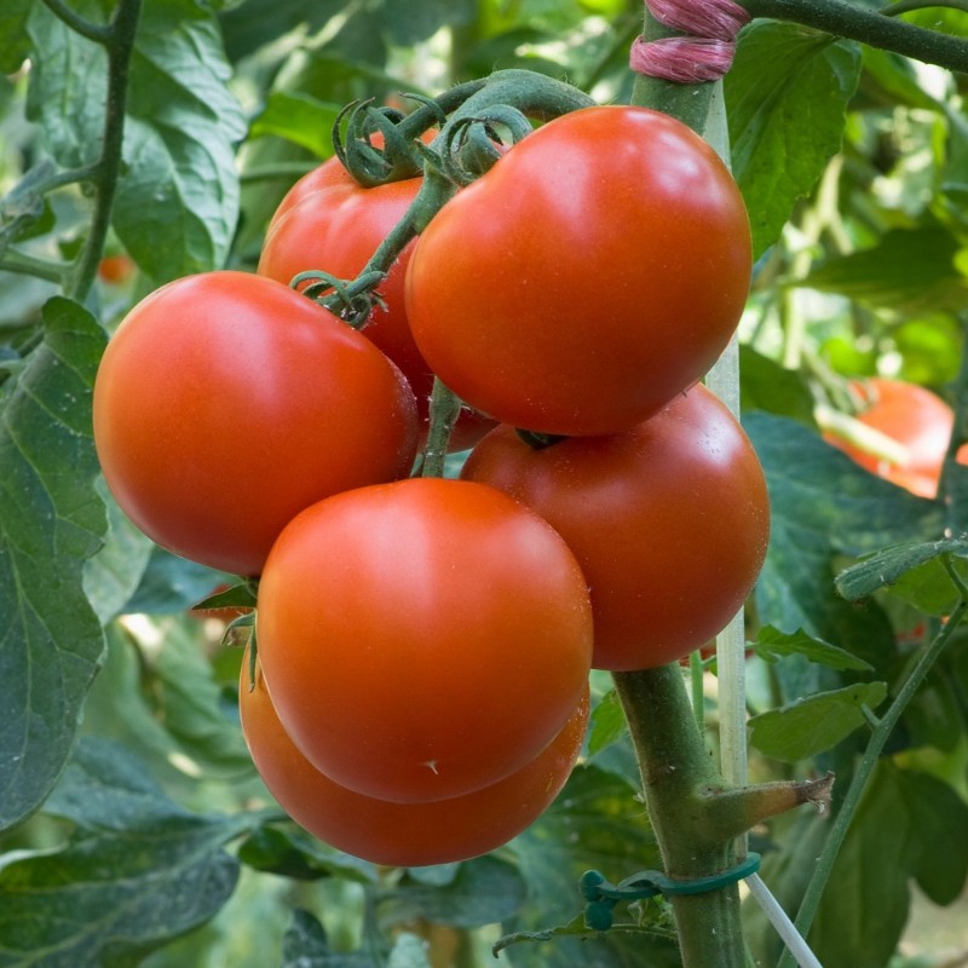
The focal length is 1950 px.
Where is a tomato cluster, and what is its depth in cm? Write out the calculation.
Pixel: (494, 549)
Edges: (288, 810), (633, 108)
Apparent span = √((633 - 288)² + (810 - 108)²) = 782 px
Physical span ≈ 16.2 cm
Depth = focal length × physical span / apparent span = 1950 × 16.2 / 782 = 40.4 cm
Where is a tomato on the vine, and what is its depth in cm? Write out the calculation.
Pixel: (403, 820)
Edges: (263, 777), (541, 811)
Apparent span = √((541 - 263)² + (811 - 777)²) = 280 px
Physical span ≈ 6.2 cm
Depth = focal length × physical span / apparent span = 1950 × 6.2 / 280 = 43.2 cm
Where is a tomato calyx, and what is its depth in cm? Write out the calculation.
Pixel: (478, 143)
Edges: (437, 168), (523, 113)
Apparent span = √((523 - 437)² + (168 - 113)²) = 102 px
Physical span ≈ 2.2 cm
Depth = focal length × physical span / apparent span = 1950 × 2.2 / 102 = 42.1 cm
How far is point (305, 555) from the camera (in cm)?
39.6
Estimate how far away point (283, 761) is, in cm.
43.7
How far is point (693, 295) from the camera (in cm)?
39.3
